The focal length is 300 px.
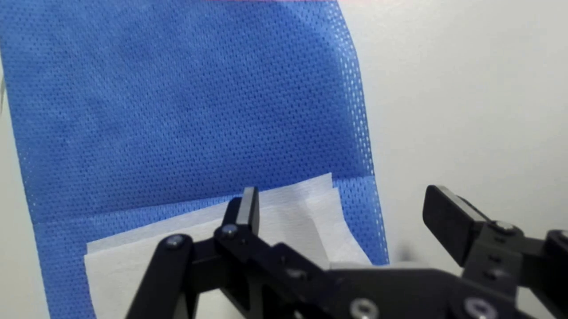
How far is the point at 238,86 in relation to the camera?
0.703 feet

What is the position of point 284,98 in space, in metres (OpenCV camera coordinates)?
(0.003, -0.042, 0.208)

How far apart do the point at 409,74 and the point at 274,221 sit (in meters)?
0.129

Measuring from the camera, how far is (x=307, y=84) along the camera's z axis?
0.204 meters

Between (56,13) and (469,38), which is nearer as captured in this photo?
(469,38)

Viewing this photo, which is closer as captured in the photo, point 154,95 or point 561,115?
point 561,115

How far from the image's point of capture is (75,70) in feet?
0.789

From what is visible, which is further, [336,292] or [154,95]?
[154,95]

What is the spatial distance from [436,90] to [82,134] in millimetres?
261

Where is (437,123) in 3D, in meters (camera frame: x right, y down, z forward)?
(0.099, -0.022, 0.190)

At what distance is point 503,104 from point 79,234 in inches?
12.31

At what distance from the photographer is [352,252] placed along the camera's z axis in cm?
18.7

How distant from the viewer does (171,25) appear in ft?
0.738

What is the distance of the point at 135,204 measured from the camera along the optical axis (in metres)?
0.237

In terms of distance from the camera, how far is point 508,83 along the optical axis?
18.2 centimetres

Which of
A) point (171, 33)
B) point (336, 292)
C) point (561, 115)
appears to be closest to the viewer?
point (336, 292)

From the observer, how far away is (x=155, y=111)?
22.9 cm

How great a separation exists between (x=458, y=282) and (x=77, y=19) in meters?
0.294

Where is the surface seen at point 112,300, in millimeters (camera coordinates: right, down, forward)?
(-126, 107, 229)

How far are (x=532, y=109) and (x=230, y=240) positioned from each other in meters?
0.190

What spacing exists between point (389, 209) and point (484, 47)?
0.114 m

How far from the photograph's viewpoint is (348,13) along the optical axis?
204 mm

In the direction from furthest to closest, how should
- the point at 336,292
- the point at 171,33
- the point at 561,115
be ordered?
the point at 171,33
the point at 561,115
the point at 336,292
